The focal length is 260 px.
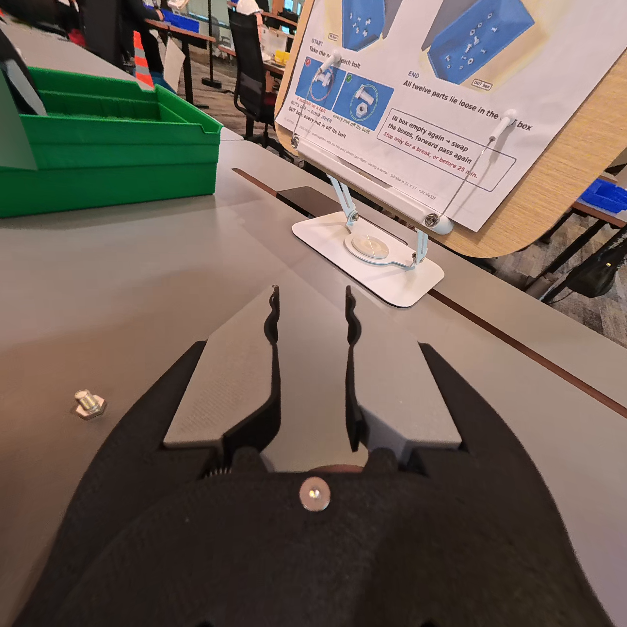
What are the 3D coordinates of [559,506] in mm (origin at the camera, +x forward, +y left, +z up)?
(212, -199, -156)

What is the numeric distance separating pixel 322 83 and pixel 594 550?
0.489 m

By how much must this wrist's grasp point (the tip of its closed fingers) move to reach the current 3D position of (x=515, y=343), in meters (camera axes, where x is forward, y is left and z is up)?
(0.199, -0.271, -0.054)

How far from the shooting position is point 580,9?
0.580 feet

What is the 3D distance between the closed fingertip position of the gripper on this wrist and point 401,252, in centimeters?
33.8

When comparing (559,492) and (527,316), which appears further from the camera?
(527,316)

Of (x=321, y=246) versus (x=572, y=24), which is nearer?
(x=572, y=24)

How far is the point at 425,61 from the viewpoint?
235 mm

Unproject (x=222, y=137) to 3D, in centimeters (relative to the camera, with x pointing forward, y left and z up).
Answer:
(67.0, 23.3, 44.9)

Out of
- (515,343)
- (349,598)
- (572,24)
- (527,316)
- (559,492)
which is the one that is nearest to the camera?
(349,598)

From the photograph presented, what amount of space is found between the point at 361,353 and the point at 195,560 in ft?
0.209

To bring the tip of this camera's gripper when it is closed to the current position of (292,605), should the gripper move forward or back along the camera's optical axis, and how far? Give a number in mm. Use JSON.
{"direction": "back", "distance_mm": 115}

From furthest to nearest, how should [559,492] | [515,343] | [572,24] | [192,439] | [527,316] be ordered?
[527,316]
[515,343]
[559,492]
[572,24]
[192,439]

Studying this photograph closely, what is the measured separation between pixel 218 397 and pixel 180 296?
0.235 metres

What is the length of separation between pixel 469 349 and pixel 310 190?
433 mm

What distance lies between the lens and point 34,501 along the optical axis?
0.147 metres

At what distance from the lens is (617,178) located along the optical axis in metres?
1.926

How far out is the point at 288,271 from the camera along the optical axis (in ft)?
1.135

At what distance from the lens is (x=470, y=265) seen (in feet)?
1.580

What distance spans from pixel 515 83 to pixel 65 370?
16.02 inches

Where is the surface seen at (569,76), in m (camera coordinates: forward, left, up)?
(0.186, -0.180, 0.167)

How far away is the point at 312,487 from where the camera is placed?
0.052 meters

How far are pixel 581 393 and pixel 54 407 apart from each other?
512mm

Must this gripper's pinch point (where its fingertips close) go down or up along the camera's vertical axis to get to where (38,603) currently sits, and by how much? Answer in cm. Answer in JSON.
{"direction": "down", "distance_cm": 5.9}

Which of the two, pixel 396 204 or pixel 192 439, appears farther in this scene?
pixel 396 204

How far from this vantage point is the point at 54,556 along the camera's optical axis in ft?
0.149

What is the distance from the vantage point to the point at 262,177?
54.9 centimetres
